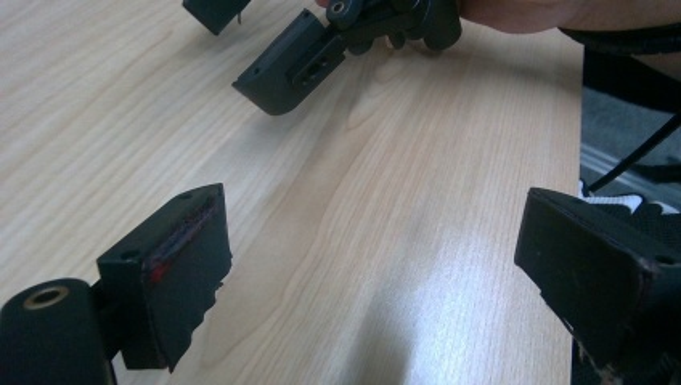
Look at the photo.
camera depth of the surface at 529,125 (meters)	0.21
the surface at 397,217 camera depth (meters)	0.16
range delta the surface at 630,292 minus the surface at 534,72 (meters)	-0.18
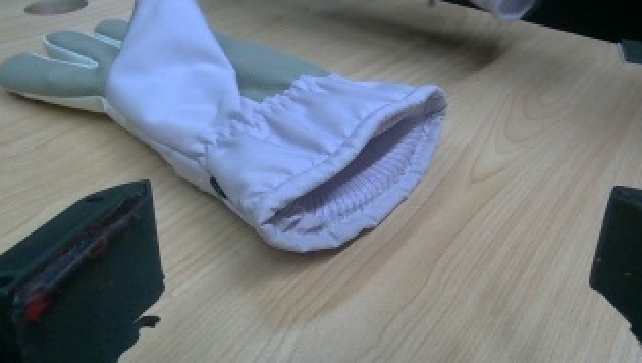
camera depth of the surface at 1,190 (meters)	0.20
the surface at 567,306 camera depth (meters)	0.15
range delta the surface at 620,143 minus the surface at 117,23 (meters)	-0.07
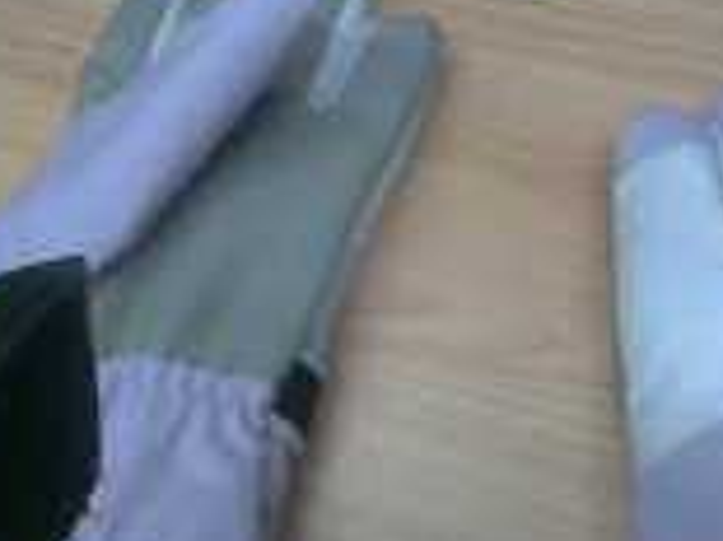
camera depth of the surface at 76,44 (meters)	0.37
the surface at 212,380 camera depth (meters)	0.24
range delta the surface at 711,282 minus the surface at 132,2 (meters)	-0.12
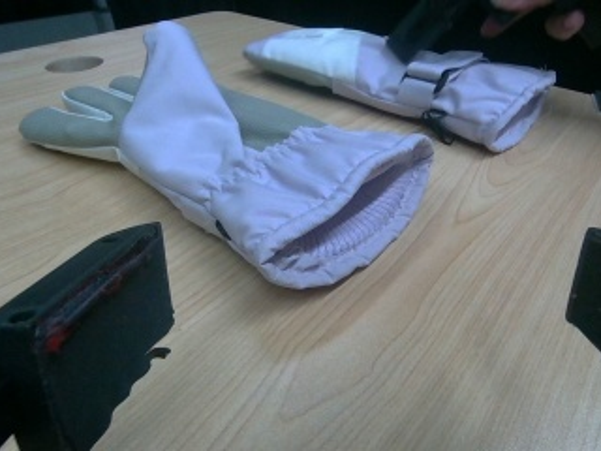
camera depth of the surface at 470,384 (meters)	0.13
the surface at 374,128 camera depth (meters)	0.29
